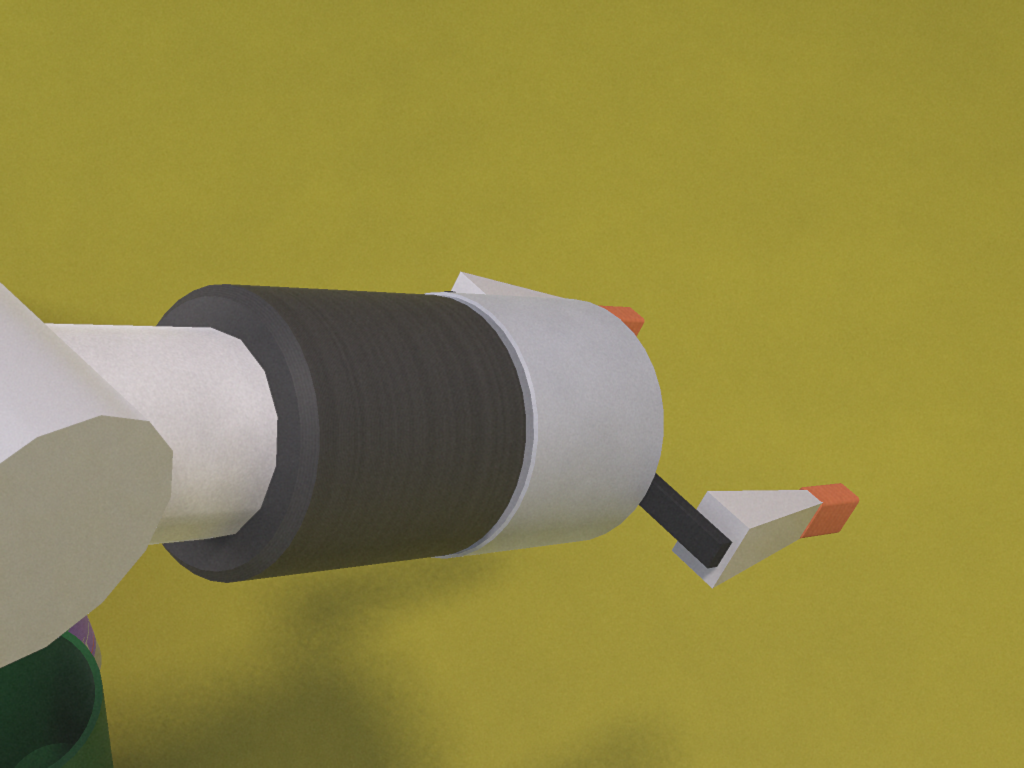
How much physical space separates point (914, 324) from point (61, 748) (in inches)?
19.27

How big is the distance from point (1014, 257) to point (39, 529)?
2.331 ft

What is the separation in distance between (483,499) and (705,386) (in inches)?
17.74

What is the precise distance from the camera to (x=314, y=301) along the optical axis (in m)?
0.39

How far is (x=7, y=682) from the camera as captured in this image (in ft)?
2.23

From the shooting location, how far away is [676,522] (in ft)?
1.52

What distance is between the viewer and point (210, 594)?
30.35 inches

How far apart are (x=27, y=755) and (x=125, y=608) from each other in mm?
82

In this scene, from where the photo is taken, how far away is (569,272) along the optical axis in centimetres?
89.5

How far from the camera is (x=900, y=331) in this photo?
876 mm

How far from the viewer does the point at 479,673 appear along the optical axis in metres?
0.75

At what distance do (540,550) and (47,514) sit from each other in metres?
0.49

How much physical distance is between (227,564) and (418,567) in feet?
1.32

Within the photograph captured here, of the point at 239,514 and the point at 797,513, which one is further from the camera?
the point at 797,513

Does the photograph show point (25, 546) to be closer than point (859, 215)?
Yes

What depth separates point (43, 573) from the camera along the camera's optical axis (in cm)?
32.5

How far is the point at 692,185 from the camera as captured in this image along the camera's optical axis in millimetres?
936

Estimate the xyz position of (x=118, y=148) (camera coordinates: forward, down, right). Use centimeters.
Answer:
(94.1, -13.7, -22.9)

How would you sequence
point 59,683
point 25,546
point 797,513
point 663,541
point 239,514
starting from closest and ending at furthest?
1. point 25,546
2. point 239,514
3. point 797,513
4. point 59,683
5. point 663,541

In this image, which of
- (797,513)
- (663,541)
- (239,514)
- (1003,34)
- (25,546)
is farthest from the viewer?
(1003,34)

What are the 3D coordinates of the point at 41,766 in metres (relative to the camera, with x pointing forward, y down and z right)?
(0.714, 0.169, -0.208)

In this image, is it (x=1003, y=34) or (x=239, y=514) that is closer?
(x=239, y=514)

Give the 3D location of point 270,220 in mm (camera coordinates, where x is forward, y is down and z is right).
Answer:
(912, -92, -136)
